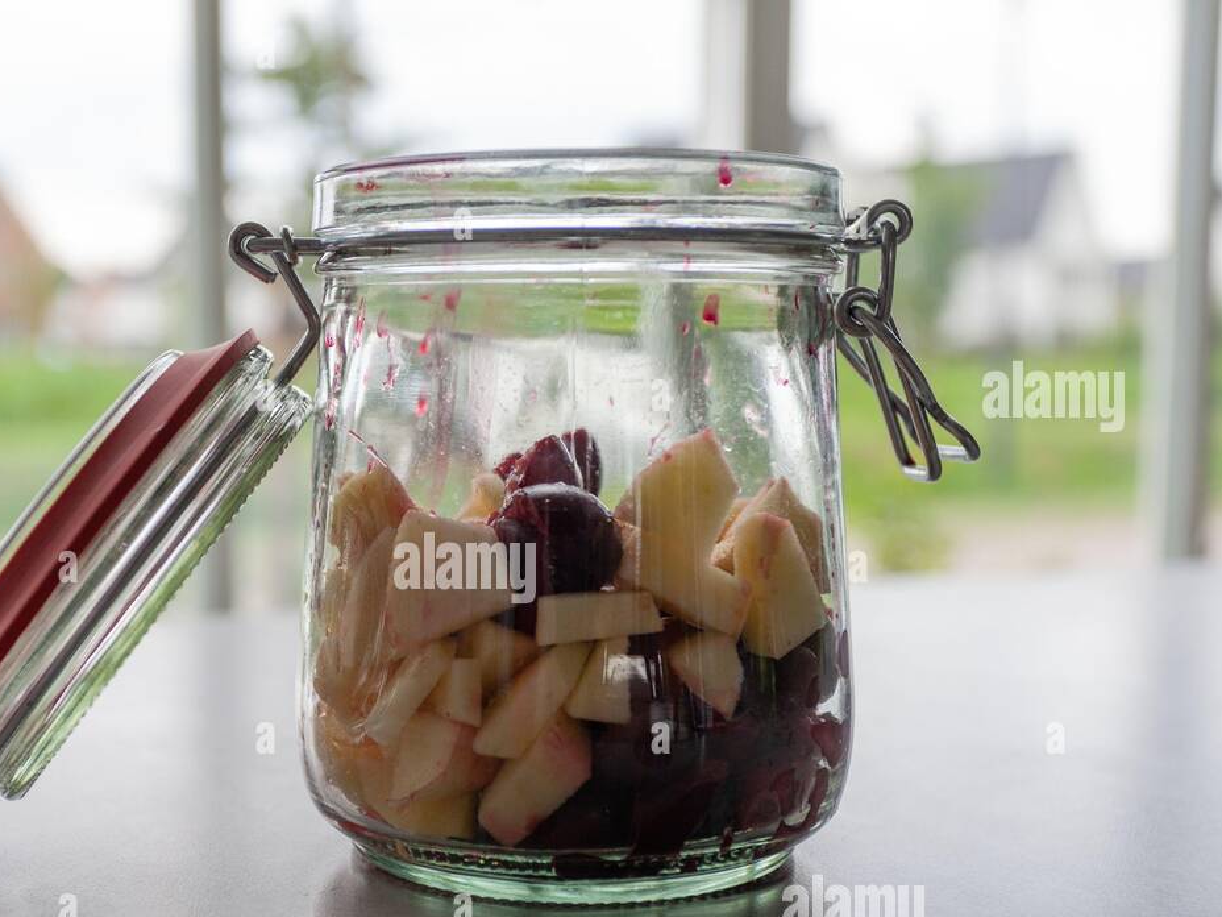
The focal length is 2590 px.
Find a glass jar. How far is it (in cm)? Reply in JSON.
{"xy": [506, 519], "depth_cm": 46.0}
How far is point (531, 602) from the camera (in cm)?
45.8
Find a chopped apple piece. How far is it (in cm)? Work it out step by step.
Position in the image: (357, 633)
Endpoints: (340, 710), (383, 530)
Span in pixels = √((383 - 340)² + (710 - 530)²) = 185 px
Physical span ≈ 3.4 cm
Distance = focal length × physical span / span in pixels = 2590 × 3.4 / 185 = 47.6 cm
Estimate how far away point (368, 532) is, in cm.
48.1
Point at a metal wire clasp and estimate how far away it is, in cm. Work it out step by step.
Position in the image: (881, 328)
Endpoints: (857, 211), (929, 478)
Span in pixels = √((929 - 857)² + (478 - 211)²) = 277 px
Physical span ≈ 5.3 cm
Distance = focal length × physical span / span in pixels = 2590 × 5.3 / 277 = 49.6 cm
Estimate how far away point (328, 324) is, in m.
0.516
